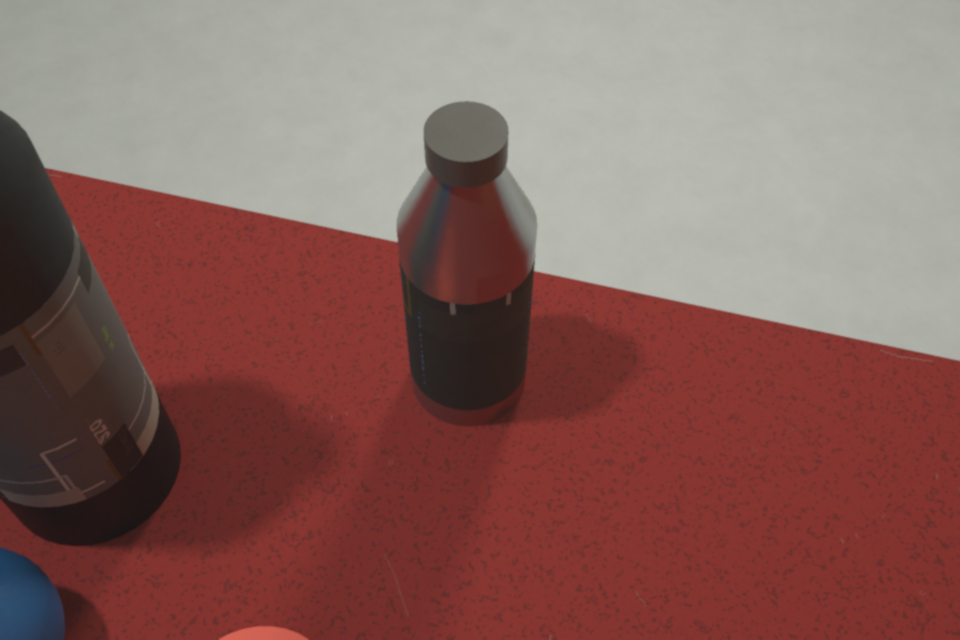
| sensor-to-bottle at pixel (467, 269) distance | 37.5 centimetres |
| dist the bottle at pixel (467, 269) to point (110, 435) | 15.2 centimetres |
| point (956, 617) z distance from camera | 41.8 centimetres |
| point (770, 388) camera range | 48.2 centimetres |
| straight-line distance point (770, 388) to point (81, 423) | 30.7 centimetres |
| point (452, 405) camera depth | 45.5 centimetres |
